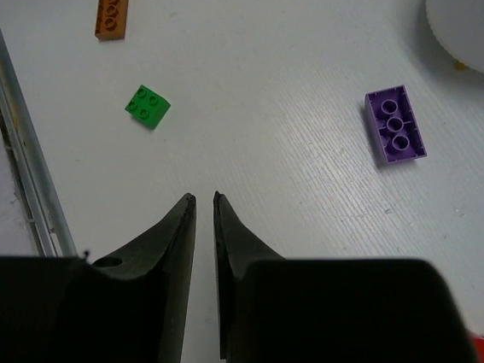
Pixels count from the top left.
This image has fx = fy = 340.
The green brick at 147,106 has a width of 4 centimetres.
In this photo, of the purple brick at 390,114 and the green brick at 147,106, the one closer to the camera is the purple brick.
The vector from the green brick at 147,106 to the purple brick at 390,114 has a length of 23 centimetres.
